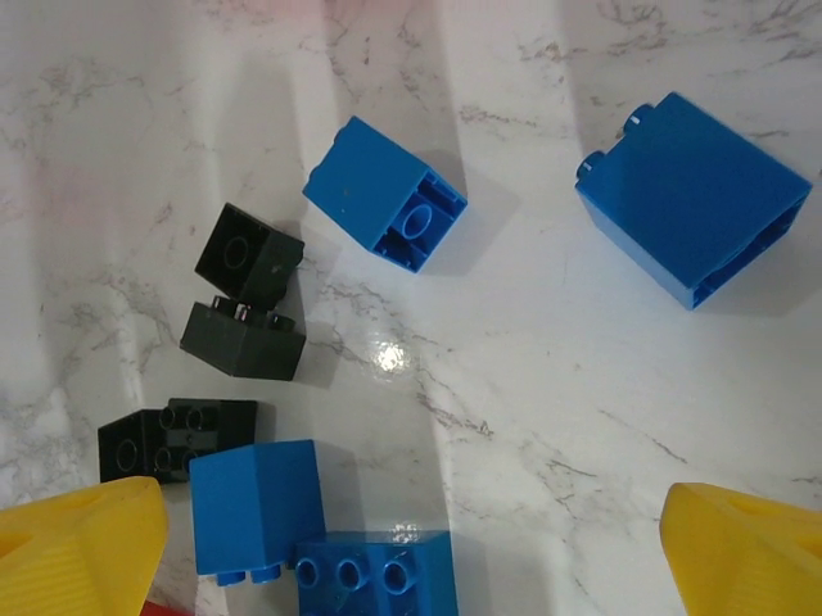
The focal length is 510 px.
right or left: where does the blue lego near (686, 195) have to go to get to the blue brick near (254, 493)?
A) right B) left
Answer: B) left
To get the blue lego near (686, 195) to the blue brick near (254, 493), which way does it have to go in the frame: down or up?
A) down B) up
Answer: A) down
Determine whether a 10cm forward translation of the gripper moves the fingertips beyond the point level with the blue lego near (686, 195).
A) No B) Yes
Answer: B) Yes
